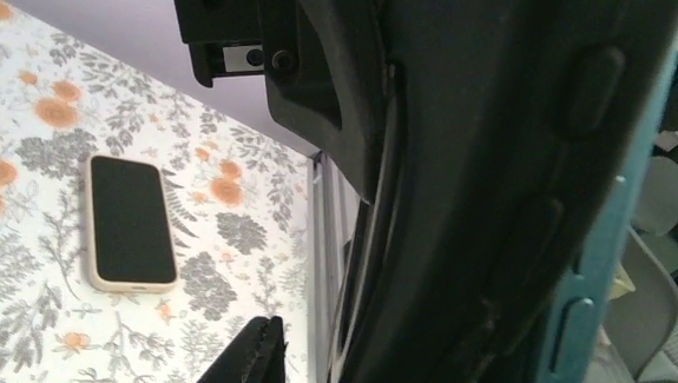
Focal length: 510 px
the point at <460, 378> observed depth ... 6.3 centimeters
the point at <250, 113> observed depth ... 74.5 centimeters
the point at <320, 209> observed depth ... 67.9 centimeters
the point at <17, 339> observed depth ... 35.6 centimeters
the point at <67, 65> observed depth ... 57.0 centimeters
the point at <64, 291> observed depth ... 39.9 centimeters
